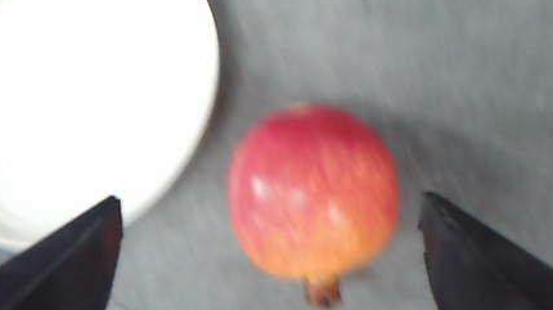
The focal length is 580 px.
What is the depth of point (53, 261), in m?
0.094
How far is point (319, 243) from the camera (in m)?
0.233
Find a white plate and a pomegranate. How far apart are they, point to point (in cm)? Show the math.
White plate: at (76, 81), depth ≈ 38.3 cm
Pomegranate: at (314, 184), depth ≈ 23.3 cm
Difference across the image ≈ 15.0 cm
Depth difference = 38.3 − 23.3 = 15.0 cm
Distance = √(difference across the image² + depth difference²) = √(15.0² + 15.0²) = 21.2 cm
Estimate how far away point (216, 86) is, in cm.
34.7
